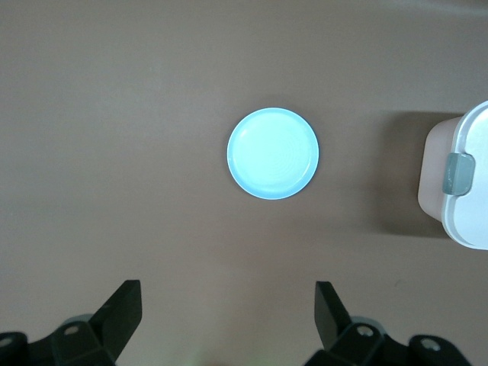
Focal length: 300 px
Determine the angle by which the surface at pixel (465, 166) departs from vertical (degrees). around 87 degrees
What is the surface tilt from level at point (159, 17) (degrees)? around 0 degrees
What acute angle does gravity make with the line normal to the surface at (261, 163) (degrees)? around 1 degree
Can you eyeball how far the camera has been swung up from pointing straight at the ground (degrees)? around 9 degrees
